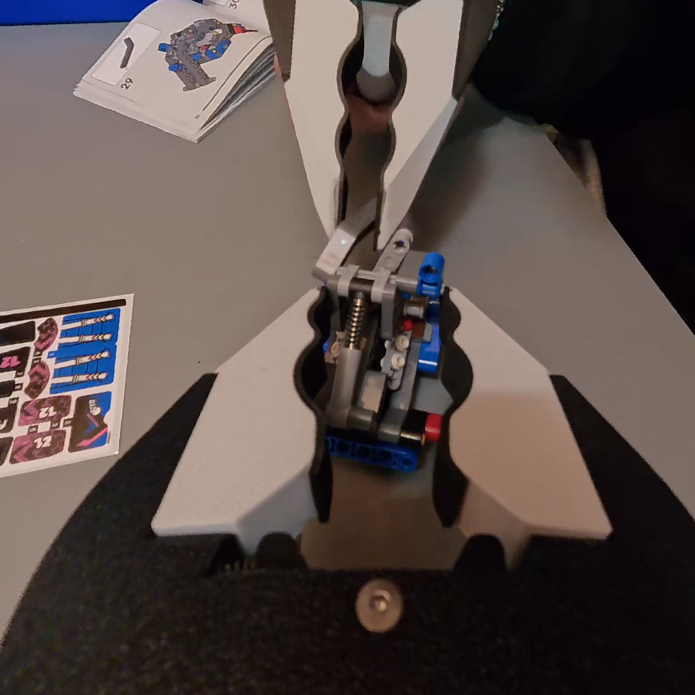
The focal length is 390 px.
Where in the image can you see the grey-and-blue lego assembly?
(383, 365)

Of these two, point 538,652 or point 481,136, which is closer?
point 538,652

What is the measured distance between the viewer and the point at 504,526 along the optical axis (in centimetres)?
6.3

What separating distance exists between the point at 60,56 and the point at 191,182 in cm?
17.8

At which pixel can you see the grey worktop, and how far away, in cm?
(168, 211), 23.1 cm

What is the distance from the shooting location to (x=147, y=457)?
0.257 feet

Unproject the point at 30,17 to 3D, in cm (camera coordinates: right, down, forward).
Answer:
(-24.4, -25.8, 32.1)

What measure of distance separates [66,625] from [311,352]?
6.5 cm

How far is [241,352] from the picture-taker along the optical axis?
0.106 m

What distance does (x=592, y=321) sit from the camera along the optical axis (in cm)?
19.2

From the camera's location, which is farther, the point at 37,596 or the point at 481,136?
the point at 481,136

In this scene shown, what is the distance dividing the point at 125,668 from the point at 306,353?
66 millimetres

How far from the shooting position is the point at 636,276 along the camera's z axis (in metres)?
0.204

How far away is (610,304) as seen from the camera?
0.644 ft

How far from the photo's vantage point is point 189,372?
0.605 ft

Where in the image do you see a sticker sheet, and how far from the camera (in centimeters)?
(16,393), 18.1 centimeters

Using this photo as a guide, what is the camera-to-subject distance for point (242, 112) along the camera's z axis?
27.5 cm

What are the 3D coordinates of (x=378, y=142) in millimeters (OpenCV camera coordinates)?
(22, -140, 260)

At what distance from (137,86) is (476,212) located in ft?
0.808
